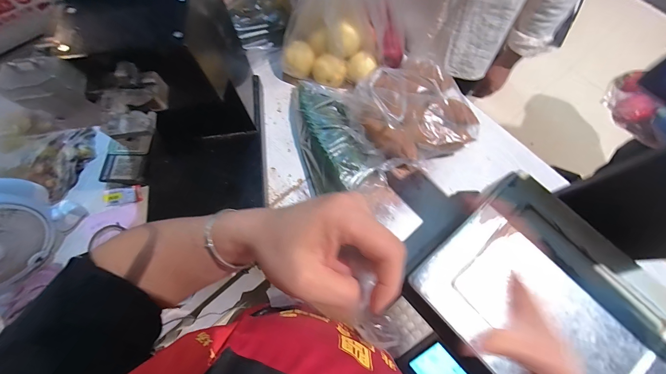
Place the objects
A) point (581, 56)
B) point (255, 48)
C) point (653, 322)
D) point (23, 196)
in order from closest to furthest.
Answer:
point (653, 322) < point (23, 196) < point (255, 48) < point (581, 56)

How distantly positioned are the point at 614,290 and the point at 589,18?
1.644 metres

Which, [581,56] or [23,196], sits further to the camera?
[581,56]

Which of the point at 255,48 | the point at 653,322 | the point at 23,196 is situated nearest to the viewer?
the point at 653,322

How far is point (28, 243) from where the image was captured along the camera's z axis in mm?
597

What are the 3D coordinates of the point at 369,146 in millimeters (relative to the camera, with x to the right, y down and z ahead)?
(82, -90, 648)

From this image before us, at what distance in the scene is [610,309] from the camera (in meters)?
0.448

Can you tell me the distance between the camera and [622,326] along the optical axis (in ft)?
1.418

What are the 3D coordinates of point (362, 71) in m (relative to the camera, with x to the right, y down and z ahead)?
(0.072, -0.276, 0.690)

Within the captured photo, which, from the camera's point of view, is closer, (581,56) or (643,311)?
(643,311)

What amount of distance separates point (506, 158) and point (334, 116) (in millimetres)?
420

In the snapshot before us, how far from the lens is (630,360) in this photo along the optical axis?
1.363 feet

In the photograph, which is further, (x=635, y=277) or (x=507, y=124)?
(x=507, y=124)

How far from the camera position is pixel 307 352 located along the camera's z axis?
0.267 meters

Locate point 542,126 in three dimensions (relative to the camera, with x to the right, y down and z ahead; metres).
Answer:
(1.111, -0.322, 1.535)

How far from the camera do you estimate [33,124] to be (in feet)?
2.182

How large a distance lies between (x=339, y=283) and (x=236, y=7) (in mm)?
720

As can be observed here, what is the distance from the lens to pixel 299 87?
2.288 ft

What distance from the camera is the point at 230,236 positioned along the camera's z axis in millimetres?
219

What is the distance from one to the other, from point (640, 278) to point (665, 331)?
7.7 centimetres

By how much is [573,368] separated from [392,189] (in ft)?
1.360

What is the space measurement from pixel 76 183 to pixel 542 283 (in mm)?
986

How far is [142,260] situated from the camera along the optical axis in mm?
257
